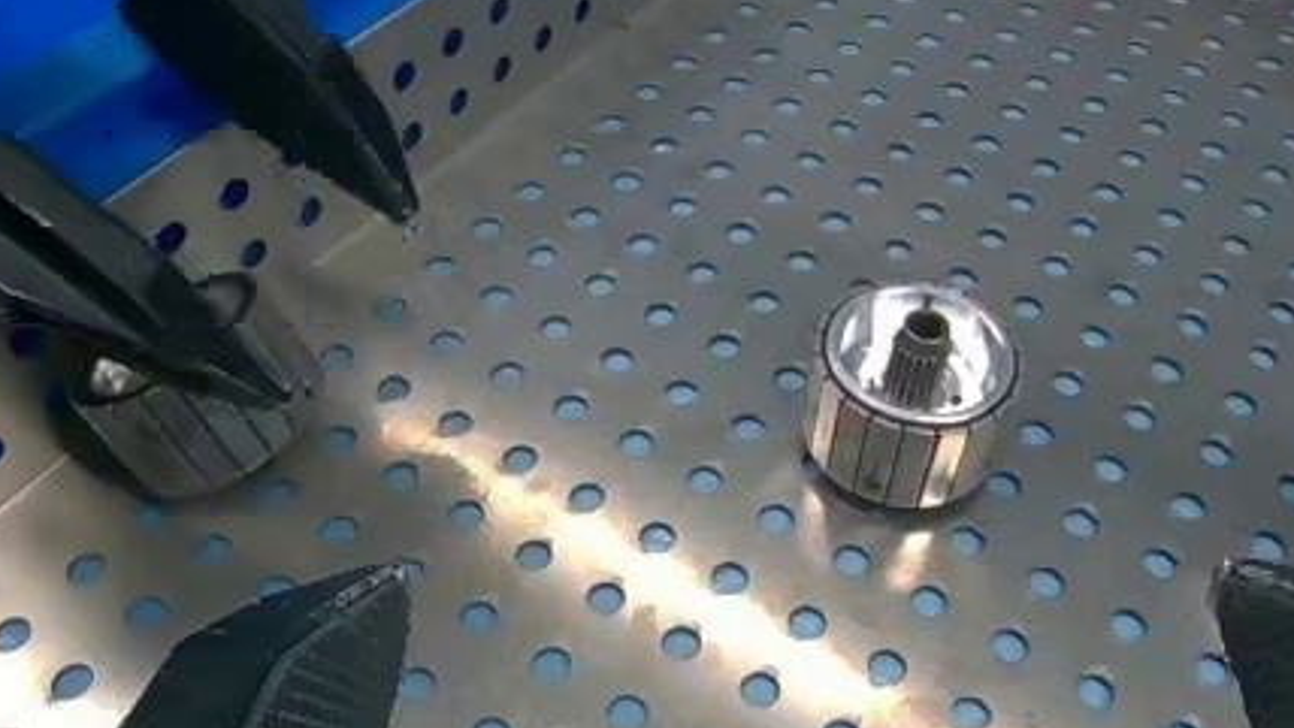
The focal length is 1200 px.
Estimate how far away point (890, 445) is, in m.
0.215
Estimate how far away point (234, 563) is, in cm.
21.3
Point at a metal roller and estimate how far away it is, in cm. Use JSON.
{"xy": [917, 370], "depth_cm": 21.2}
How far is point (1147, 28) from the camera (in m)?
0.331
